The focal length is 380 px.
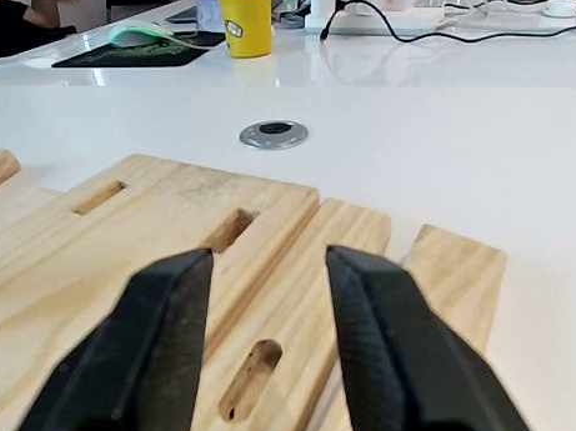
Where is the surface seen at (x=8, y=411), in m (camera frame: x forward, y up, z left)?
(0.102, -0.058, 0.083)

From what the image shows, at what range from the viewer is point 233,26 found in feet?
1.879

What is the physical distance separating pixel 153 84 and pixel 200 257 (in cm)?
47.2

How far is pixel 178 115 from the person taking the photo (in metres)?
0.386

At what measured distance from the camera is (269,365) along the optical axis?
122 mm

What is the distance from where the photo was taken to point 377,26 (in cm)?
64.8

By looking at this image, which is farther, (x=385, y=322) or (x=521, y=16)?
(x=521, y=16)

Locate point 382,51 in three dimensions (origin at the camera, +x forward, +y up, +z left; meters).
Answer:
(0.557, 0.224, -0.129)

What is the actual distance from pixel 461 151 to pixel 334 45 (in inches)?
15.43

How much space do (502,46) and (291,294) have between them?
542 millimetres

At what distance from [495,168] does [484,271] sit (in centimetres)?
13.7

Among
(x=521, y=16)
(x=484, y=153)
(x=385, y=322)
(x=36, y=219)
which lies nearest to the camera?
(x=385, y=322)

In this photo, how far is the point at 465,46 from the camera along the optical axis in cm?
54.5

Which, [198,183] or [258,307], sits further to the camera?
[198,183]

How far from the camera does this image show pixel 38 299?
140 millimetres

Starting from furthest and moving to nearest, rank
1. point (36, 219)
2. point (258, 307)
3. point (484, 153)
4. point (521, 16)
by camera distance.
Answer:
point (521, 16)
point (484, 153)
point (36, 219)
point (258, 307)

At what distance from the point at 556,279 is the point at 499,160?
0.386ft

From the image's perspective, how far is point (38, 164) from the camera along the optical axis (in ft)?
0.994

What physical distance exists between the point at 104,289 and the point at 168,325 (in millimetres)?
96

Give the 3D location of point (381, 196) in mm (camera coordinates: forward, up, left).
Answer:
(239, 11, -57)

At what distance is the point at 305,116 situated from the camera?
360 millimetres

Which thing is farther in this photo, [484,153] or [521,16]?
[521,16]

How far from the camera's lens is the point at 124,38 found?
27.84 inches
